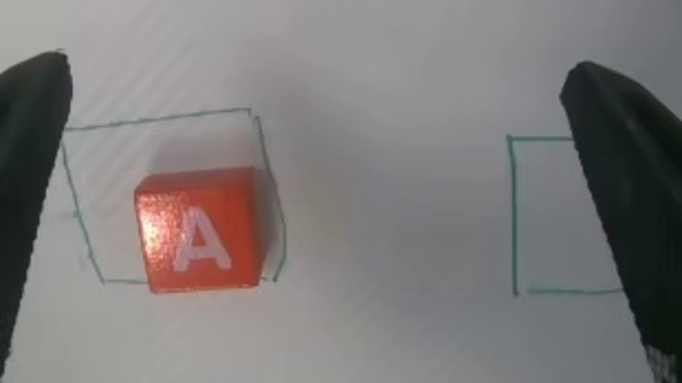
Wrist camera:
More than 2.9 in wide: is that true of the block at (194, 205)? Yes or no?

no

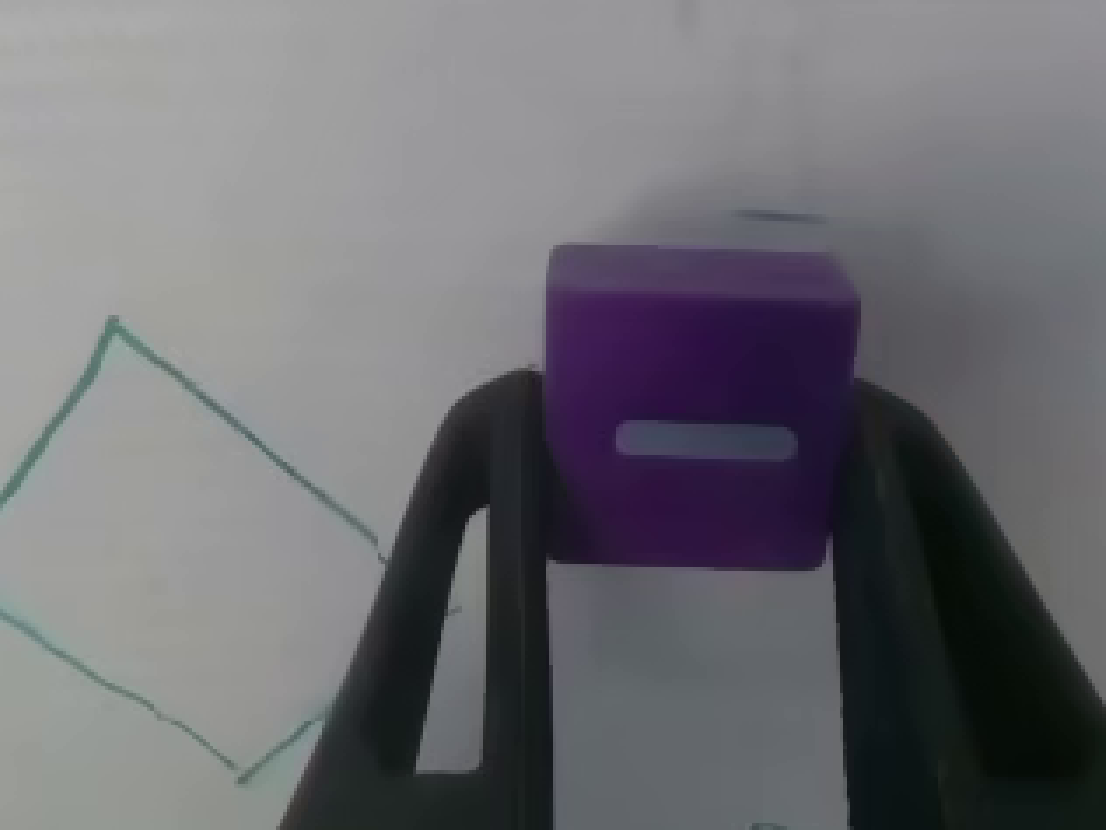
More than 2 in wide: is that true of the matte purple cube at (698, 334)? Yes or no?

no

